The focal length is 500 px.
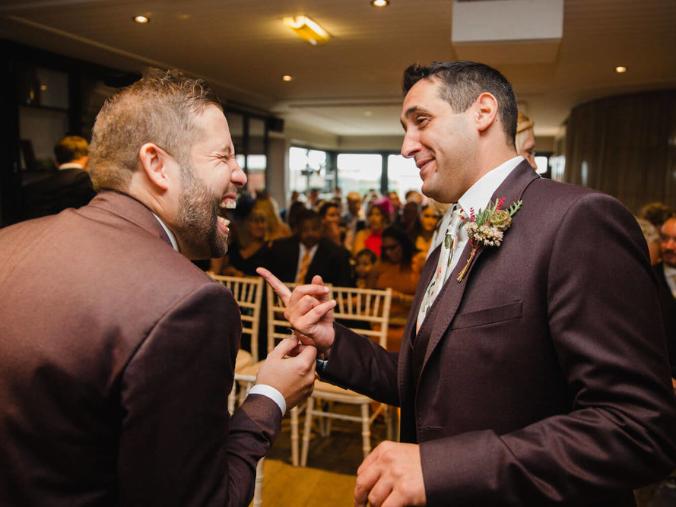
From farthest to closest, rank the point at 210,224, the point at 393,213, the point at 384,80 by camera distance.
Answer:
the point at 393,213 → the point at 384,80 → the point at 210,224

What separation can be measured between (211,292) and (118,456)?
0.99ft

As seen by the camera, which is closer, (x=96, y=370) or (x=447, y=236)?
(x=96, y=370)

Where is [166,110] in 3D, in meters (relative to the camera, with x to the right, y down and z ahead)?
(-0.36, -0.30, 1.05)

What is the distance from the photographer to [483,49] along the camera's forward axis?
4.27 m

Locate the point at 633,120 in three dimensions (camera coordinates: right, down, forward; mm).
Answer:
(4873, -2193, 8254)

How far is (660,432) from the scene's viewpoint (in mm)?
875

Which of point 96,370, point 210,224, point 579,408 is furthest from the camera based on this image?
point 210,224

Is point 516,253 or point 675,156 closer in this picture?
point 516,253

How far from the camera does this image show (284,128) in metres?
11.9

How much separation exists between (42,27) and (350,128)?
32.8 feet

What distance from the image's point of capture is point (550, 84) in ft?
24.3

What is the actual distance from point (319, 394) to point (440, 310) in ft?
6.82

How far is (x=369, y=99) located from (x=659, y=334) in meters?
8.63

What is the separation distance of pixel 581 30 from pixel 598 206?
469cm

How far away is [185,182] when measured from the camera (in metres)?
1.08

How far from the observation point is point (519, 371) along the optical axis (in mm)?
1000

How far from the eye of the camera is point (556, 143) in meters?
14.2

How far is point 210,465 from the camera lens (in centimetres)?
85

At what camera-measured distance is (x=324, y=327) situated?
138 centimetres

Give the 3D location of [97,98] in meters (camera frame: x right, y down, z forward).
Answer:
(-3.06, -1.98, 6.42)

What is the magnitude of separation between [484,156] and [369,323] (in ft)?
9.32

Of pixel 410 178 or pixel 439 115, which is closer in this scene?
pixel 439 115
